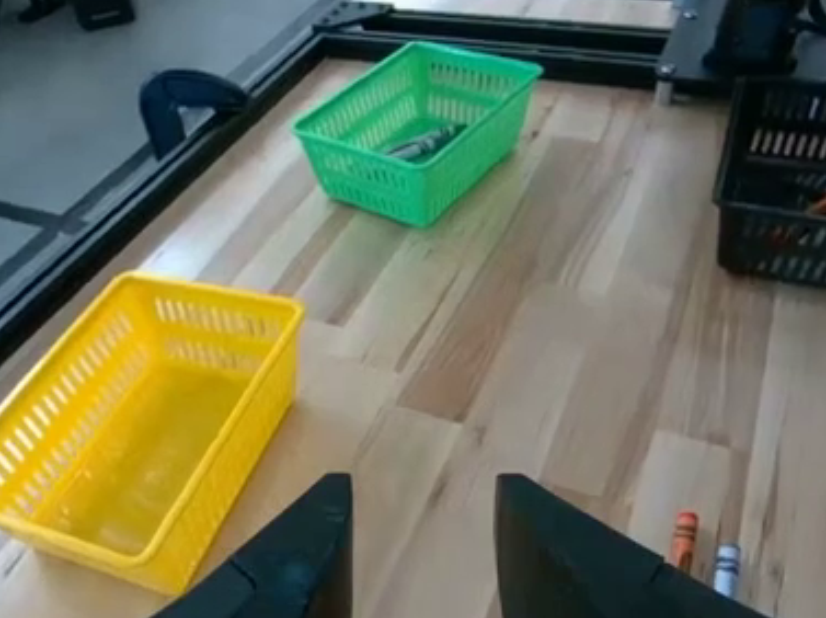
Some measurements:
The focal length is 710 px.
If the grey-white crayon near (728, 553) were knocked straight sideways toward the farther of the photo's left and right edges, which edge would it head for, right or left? left
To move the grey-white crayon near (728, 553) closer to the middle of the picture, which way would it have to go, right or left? left
